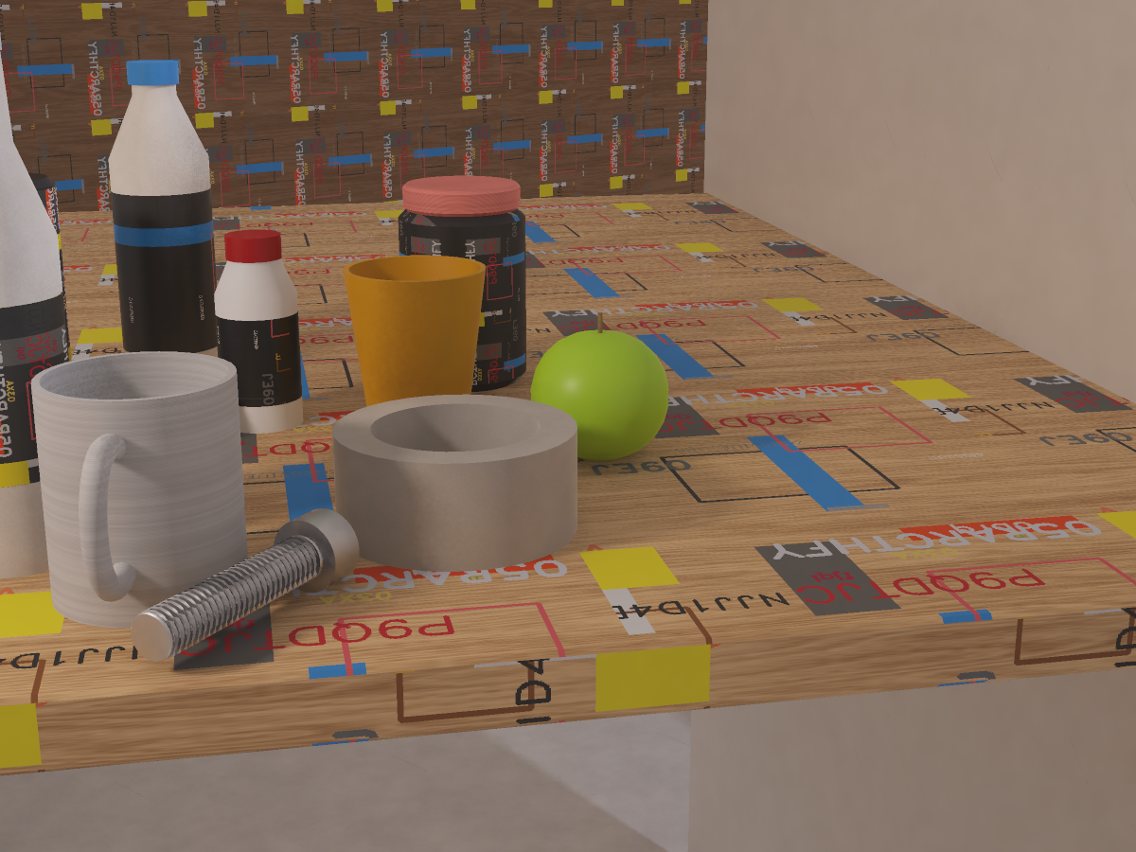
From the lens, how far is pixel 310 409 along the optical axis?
0.924 m

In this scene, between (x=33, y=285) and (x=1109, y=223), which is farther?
(x=1109, y=223)

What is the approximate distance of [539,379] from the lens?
32.05 inches

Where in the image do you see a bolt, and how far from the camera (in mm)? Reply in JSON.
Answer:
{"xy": [251, 584], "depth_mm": 615}

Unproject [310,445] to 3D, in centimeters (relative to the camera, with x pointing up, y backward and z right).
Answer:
(-1.0, -85.6, -13.7)

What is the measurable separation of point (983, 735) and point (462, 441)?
22.48 inches

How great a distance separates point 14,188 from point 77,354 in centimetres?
41.8

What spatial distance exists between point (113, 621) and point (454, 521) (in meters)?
0.143

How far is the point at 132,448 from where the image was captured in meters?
0.604

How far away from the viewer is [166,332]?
98.0cm

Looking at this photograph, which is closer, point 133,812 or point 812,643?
point 812,643

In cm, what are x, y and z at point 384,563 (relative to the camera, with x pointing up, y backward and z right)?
(-5.9, -68.9, -7.8)

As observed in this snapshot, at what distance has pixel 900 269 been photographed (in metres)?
1.256

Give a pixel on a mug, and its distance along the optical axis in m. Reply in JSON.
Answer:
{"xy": [147, 477], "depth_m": 0.609}

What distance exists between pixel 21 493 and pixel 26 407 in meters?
0.037

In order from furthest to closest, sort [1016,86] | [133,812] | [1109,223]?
[133,812]
[1016,86]
[1109,223]

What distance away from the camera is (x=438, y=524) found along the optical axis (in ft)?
2.217

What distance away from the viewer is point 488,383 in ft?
3.135

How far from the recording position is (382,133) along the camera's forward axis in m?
4.870
